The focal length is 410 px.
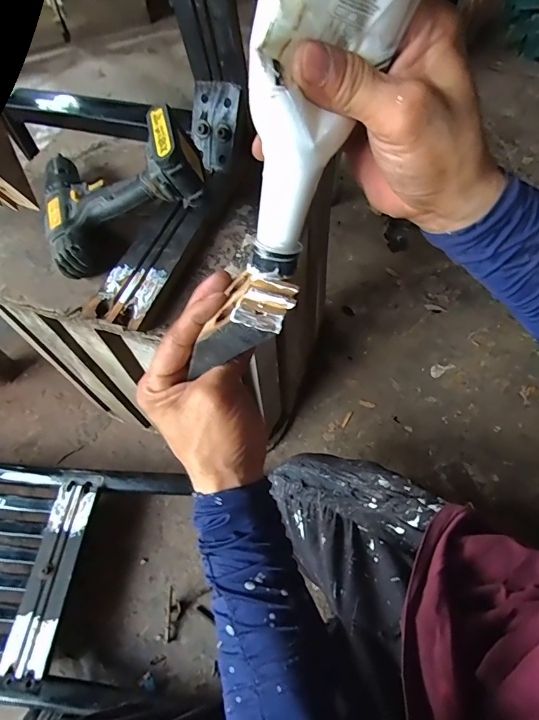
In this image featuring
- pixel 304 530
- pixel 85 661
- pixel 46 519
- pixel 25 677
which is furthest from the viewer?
pixel 46 519

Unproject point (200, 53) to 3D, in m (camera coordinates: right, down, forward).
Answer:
(-0.084, -0.369, 0.494)

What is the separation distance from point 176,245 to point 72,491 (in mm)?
516

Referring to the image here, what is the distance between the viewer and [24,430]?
2.949 feet

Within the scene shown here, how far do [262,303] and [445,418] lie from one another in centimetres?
71.8

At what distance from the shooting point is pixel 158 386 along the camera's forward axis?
0.284 metres

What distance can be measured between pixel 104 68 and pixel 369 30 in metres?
1.995

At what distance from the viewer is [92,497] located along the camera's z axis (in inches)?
29.01

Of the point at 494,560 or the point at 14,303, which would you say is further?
the point at 14,303

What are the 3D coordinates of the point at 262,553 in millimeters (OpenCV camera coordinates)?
(-4, 127, 270)

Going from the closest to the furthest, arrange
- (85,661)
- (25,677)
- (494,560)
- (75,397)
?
(494,560) < (25,677) < (85,661) < (75,397)

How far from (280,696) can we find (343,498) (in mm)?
327

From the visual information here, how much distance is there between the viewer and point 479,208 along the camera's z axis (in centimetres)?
23.3

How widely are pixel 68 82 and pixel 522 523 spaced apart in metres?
2.261

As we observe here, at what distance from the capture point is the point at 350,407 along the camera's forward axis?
876mm

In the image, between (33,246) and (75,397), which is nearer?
(33,246)

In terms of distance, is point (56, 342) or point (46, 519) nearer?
point (56, 342)

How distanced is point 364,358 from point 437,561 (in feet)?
1.793

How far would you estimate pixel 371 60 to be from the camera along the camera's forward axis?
20.8 centimetres

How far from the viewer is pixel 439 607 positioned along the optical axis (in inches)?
15.61

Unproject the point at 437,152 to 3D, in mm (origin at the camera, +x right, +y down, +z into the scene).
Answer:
(85, -104, 207)

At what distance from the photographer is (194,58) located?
50.2 cm

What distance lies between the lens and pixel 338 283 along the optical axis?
1.049m
